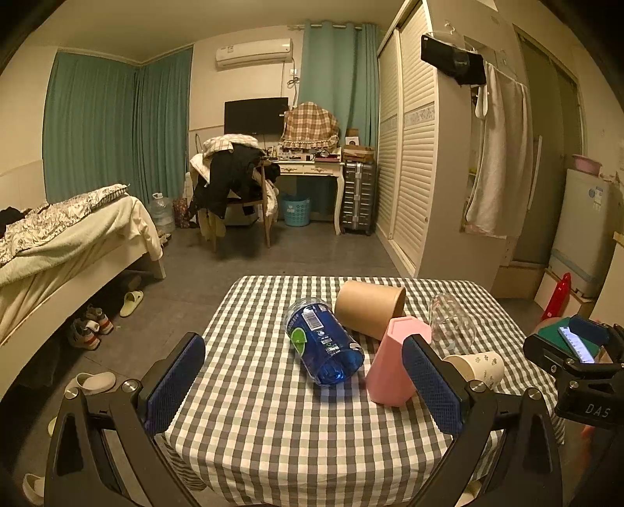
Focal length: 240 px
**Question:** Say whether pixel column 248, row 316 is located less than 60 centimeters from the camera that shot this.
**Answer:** yes

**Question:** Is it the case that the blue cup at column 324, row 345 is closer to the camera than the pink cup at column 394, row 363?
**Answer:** no

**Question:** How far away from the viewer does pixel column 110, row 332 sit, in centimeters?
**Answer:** I'd say 95.7 centimeters.

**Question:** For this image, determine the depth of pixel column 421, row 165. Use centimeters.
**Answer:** Estimated at 129.1 centimeters.

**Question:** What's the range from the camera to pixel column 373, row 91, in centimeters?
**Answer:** Its depth is about 201.9 centimeters.

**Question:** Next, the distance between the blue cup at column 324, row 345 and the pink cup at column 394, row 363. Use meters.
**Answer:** Around 0.080 meters, point to point.

